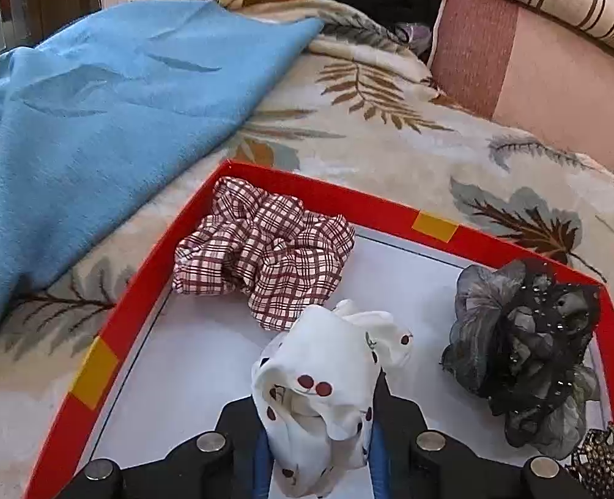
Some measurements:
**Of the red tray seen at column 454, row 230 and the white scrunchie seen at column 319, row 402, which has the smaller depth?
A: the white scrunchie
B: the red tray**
A

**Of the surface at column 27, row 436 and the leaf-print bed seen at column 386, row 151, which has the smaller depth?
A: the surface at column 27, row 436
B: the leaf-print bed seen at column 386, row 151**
A

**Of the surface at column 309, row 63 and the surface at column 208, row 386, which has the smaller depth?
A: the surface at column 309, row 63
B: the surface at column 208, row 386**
B

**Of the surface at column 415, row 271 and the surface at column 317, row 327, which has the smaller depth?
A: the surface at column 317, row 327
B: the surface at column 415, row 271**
A

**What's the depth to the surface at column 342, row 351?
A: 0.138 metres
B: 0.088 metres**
B

